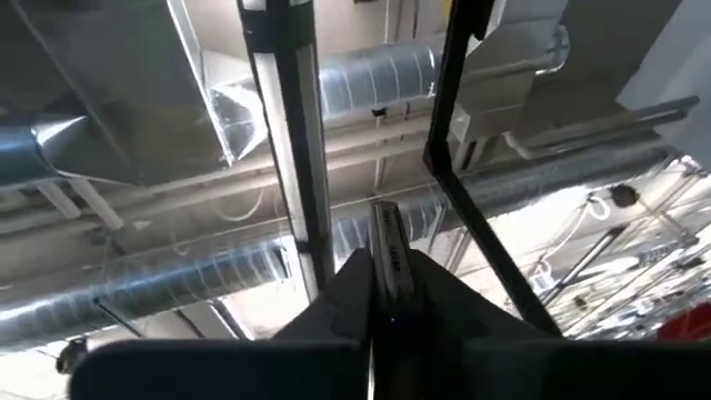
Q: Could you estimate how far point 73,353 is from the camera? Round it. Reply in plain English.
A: The distance between the lens and point 73,353 is 3.2 m.
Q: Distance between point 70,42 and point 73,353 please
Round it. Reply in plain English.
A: The vector from point 70,42 to point 73,353 has a length of 3.1 m.
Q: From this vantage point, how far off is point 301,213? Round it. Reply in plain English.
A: The image puts point 301,213 at a depth of 1.9 m.
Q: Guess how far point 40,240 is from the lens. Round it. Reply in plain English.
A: The depth at point 40,240 is 2.5 m.
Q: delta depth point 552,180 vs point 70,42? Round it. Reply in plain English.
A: How much farther point 552,180 is than point 70,42 from the camera: 1.7 m.
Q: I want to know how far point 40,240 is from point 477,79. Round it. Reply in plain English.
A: Point 477,79 lies at a distance from point 40,240 of about 3.1 m.
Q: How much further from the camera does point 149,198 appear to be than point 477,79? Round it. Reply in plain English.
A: Depth-wise, point 149,198 exceeds point 477,79 by 0.6 m.
